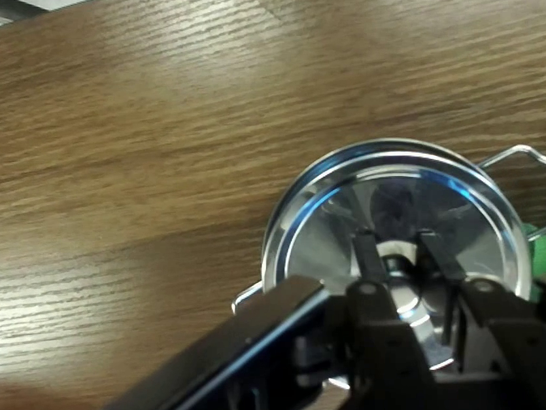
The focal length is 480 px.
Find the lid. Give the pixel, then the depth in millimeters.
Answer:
(326,225), 181 millimeters

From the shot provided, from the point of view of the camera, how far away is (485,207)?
16.8 cm

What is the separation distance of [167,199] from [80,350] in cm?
10.0

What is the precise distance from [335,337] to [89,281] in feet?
0.58

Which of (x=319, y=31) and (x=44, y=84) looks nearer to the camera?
(x=319, y=31)

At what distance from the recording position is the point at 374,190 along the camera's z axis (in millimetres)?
175

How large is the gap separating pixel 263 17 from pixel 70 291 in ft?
0.55

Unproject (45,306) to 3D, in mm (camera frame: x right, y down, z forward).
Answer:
(-118, 53, 265)

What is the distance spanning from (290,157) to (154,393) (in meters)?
0.14

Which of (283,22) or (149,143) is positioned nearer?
(283,22)

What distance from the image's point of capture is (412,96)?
0.665 feet

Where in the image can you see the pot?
[386,147]

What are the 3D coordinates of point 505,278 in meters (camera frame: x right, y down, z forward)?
(0.088, 0.028, 0.172)

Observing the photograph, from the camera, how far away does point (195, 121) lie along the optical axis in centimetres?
22.7

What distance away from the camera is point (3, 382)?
0.922 feet

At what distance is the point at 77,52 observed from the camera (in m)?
0.23

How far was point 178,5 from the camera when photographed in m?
0.22

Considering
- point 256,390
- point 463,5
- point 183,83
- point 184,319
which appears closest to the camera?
point 256,390

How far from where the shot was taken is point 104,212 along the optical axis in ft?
0.81
